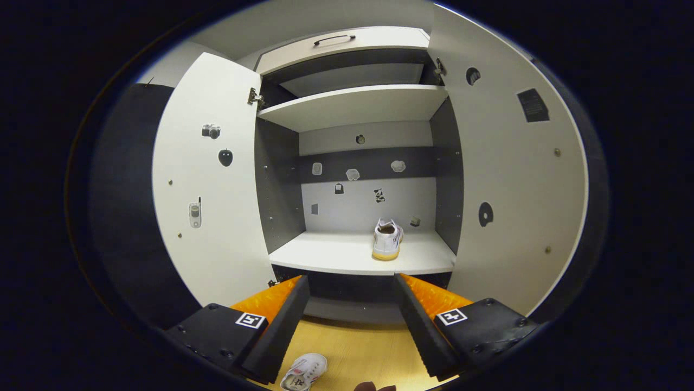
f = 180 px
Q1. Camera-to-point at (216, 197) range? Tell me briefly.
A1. Depth: 24.9 cm.

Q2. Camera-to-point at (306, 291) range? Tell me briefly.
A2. Depth: 12.7 cm.

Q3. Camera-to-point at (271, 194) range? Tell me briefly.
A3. Depth: 44.6 cm.

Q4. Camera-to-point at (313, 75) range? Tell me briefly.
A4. Depth: 39.3 cm.

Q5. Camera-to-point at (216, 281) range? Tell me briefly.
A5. Depth: 21.3 cm.

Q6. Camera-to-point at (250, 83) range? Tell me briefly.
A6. Depth: 27.7 cm.

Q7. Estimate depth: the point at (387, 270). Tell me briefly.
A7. It's 33.3 cm away.

